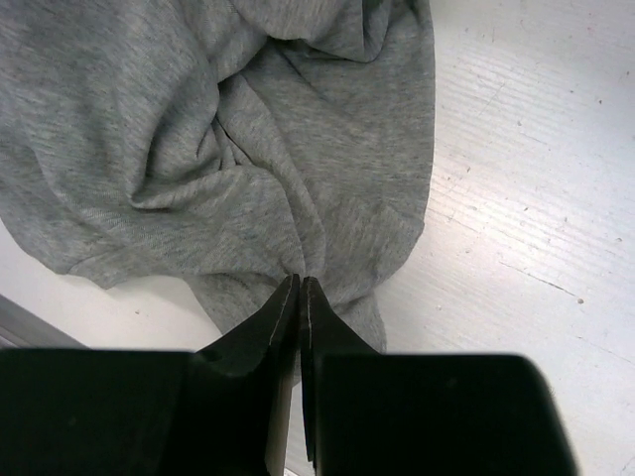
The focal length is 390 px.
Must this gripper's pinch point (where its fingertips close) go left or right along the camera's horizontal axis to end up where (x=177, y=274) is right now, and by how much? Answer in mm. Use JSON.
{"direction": "left", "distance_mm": 75}

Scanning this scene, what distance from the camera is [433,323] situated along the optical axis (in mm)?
205

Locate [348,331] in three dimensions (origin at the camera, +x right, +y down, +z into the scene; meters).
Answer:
(0.007, 0.021, 0.092)

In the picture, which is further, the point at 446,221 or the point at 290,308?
the point at 446,221

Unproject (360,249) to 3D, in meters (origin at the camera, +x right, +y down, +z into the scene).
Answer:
(0.023, 0.003, 0.209)

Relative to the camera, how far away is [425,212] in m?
0.205

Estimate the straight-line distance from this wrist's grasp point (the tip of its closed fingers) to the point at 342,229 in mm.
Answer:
69

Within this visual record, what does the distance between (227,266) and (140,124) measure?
0.277 feet

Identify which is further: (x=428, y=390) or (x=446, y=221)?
(x=446, y=221)

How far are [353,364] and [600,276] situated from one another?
0.679ft

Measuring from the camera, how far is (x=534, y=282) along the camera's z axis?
0.196 m

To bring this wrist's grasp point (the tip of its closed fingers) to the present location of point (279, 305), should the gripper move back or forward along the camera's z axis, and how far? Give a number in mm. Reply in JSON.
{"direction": "back", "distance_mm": 35}

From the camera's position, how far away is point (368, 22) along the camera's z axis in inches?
8.01

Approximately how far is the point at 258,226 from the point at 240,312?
0.050 m

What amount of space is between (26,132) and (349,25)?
6.66 inches

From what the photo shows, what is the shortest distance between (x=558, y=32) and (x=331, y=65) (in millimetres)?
115

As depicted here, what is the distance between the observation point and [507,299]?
7.80 inches

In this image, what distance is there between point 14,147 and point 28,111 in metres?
0.045

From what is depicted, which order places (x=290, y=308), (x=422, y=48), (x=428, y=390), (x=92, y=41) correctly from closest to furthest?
1. (x=428, y=390)
2. (x=290, y=308)
3. (x=92, y=41)
4. (x=422, y=48)

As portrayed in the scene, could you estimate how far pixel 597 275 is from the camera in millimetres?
190

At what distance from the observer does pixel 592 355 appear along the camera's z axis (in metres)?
0.191

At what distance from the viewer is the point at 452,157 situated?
203 millimetres

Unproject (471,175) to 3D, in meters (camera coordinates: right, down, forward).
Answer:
(0.080, -0.036, 0.201)

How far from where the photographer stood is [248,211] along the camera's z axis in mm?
214

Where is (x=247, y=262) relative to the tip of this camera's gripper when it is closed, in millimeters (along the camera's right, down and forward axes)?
(-32, -6, 65)

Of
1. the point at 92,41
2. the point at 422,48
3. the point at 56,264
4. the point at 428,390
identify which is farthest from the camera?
the point at 56,264

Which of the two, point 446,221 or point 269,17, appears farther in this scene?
point 446,221
